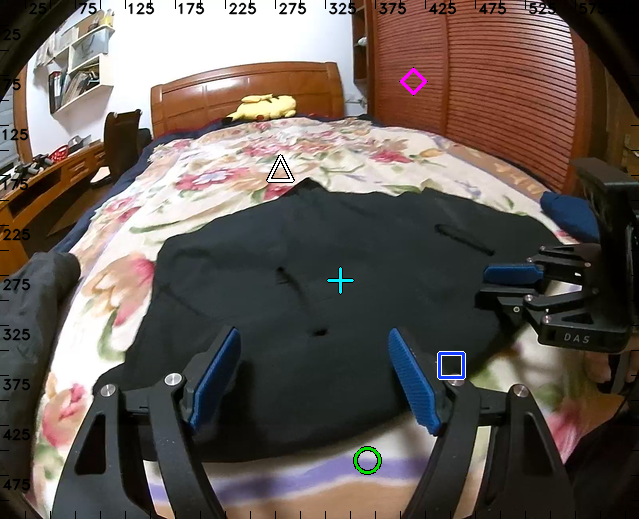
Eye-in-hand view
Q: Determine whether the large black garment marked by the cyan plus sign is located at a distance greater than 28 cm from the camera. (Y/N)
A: N
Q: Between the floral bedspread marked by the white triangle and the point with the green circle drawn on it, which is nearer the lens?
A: point with the green circle drawn on it
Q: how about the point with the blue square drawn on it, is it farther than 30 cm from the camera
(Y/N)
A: N
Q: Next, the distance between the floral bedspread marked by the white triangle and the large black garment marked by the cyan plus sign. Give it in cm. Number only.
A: 50.5
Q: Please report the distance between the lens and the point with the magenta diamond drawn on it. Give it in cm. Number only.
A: 96.7
